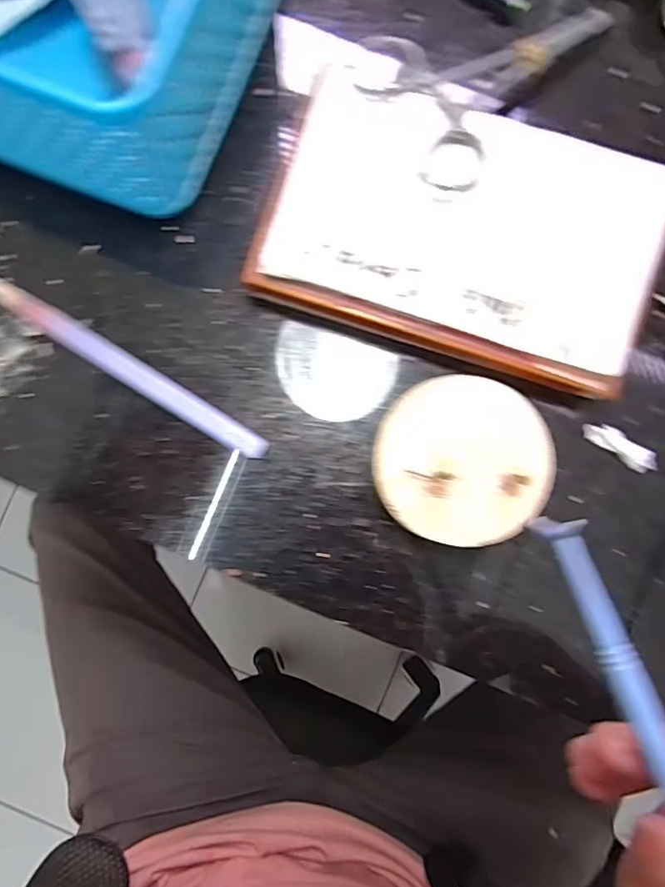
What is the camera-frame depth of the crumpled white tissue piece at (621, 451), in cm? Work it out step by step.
Opposite edges: (585, 424), (656, 470)
Physical size parallel to the image plane ≈ 3.6 cm
Apparent size = √((656 − 585)² + (470 − 424)²) = 85 px
Focal length ≈ 510 px
Depth = focal length × physical size ÷ apparent size = 510 × 3.6 ÷ 85 = 21.6 cm
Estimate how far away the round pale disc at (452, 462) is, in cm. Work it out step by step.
Opposite edges: (371, 461), (556, 461)
Physical size parallel to the image plane ≈ 7.6 cm
Apparent size = 556 − 371 = 185 px
Depth = focal length × physical size ÷ apparent size = 510 × 7.6 ÷ 185 = 21.0 cm
